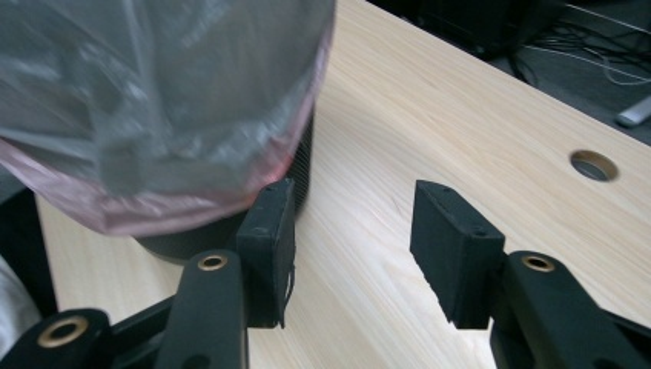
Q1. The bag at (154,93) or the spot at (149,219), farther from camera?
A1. the spot at (149,219)

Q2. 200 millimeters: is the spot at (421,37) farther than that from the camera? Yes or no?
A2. yes

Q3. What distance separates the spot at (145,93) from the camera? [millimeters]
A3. 118 millimeters

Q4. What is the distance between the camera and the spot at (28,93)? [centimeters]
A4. 11.6 centimeters

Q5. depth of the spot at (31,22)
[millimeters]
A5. 102 millimeters

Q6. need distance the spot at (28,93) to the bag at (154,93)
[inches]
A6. 1.7 inches

